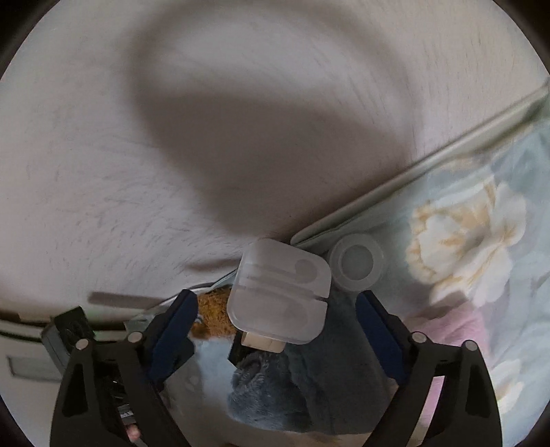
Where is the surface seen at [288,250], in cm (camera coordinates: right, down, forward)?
(0.9, 1.3, 12.6)

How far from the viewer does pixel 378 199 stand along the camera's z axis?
0.117 metres

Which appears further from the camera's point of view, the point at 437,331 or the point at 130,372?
the point at 437,331

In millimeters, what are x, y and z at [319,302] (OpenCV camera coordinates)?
(28, 45, 120)

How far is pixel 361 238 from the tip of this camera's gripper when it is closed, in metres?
0.063

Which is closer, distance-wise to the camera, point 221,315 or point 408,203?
point 408,203

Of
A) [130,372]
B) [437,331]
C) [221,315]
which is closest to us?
[130,372]

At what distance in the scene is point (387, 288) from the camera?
0.115m

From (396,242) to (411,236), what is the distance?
0.011m

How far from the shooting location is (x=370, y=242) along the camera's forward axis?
0.126m

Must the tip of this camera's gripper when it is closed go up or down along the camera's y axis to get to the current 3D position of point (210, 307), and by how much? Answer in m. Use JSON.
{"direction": "down", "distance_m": 0.040}

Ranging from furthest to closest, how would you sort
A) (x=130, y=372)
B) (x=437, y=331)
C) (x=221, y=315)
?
(x=221, y=315) > (x=437, y=331) > (x=130, y=372)

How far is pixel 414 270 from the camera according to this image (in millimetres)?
106

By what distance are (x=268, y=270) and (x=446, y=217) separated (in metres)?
0.115

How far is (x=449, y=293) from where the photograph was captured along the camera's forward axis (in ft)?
0.296

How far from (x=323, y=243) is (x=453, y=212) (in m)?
0.091

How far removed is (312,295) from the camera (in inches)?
4.75

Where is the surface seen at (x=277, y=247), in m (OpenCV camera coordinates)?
(0.002, 0.011, 0.125)

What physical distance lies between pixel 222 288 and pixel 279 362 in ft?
0.296

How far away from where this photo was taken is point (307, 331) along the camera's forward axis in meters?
0.114

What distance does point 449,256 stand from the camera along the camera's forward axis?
0.094 m

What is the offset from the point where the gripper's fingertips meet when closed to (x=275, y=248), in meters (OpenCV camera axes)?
(0.000, -0.024, -0.005)

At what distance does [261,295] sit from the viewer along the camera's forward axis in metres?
0.115

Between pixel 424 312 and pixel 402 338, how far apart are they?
0.055 meters

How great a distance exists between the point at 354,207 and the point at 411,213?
1.50 inches

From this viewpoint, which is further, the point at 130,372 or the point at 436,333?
the point at 436,333

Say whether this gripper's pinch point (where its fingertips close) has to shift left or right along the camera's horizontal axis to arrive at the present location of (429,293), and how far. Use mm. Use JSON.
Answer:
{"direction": "right", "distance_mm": 93}
